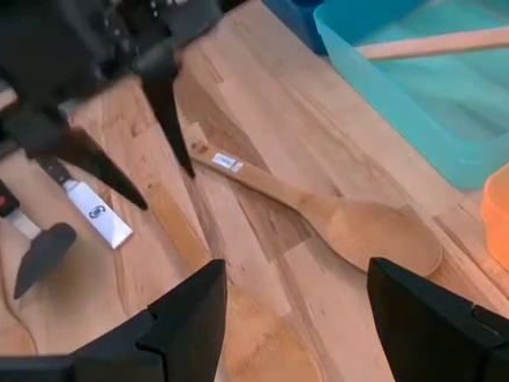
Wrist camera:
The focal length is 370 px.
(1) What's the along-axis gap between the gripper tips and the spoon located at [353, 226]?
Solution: Around 7.3 in.
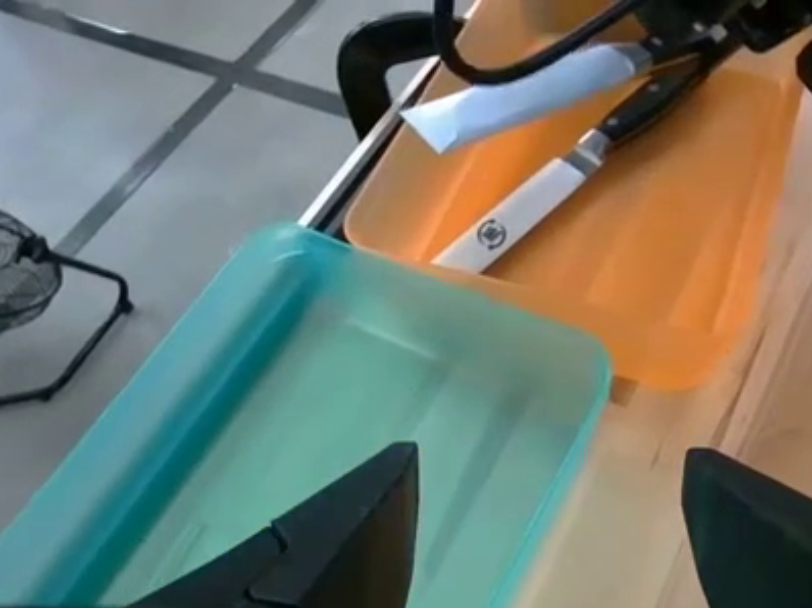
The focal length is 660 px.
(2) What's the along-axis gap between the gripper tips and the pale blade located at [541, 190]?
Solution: Around 11.8 in.
